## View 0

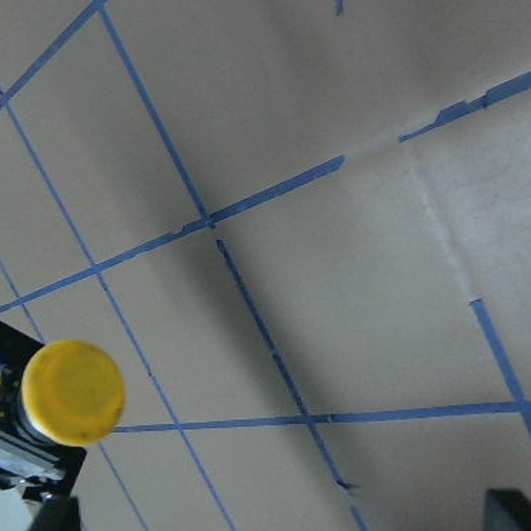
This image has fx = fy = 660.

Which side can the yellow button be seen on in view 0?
left

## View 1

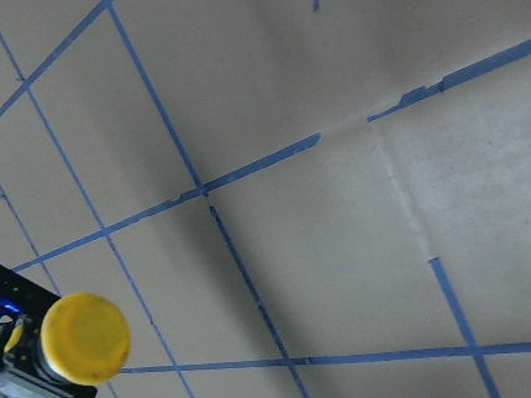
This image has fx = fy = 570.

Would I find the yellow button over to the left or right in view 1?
left

